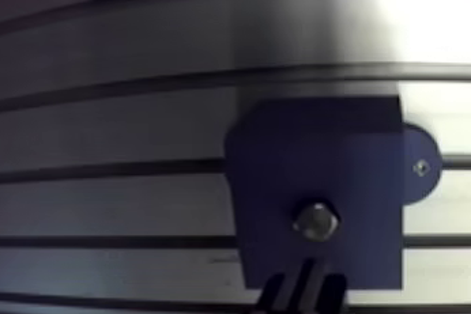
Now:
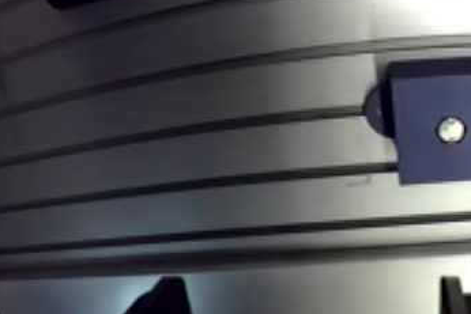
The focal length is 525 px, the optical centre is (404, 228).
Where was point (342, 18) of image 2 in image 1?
[196, 38]
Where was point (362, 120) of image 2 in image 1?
[221, 178]
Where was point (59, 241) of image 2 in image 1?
out of view
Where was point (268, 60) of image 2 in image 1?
[107, 92]
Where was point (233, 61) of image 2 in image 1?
[71, 92]
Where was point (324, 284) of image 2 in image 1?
out of view
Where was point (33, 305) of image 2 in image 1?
out of view
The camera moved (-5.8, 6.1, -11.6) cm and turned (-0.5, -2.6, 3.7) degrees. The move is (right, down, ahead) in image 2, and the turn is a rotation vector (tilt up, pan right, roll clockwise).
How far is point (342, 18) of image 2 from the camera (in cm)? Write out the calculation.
Match in image 1: (196, 38)
Lens distortion: too large to triangulate
Depth by eye ≈ 36.7 cm
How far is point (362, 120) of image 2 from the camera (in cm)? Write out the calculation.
Match in image 1: (221, 178)
Lens distortion: too large to triangulate
Depth by eye ≈ 40.7 cm
